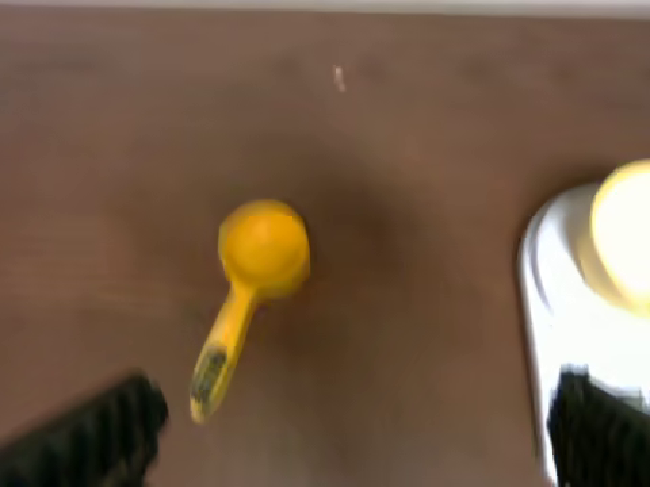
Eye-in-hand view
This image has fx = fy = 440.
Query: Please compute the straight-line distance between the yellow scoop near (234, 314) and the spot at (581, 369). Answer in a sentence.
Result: My estimate is 25.1 cm.
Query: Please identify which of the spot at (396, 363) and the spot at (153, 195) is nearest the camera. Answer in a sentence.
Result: I'd say the spot at (396, 363).
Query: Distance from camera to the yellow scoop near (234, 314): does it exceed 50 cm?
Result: no
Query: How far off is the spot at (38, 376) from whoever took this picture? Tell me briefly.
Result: Somewhere near 32.3 cm.
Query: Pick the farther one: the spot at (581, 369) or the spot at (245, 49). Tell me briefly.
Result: Farther: the spot at (245, 49)
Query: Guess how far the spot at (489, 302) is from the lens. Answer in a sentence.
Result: Its depth is about 33.6 cm.
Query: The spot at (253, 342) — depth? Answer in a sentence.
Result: The depth is 32.8 cm.
